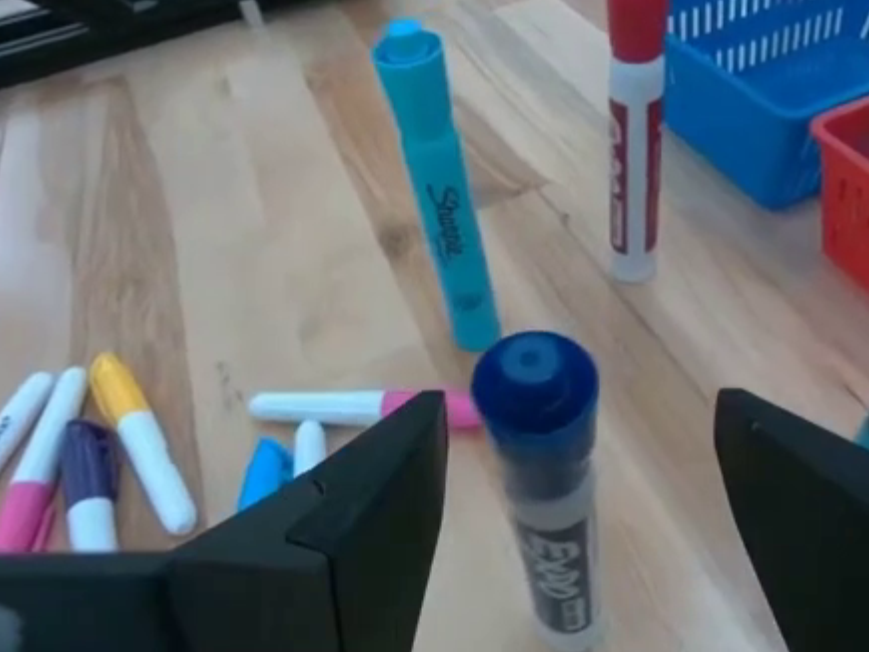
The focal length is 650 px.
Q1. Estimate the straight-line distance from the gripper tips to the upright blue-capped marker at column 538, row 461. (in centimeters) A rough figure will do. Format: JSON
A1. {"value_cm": 2}

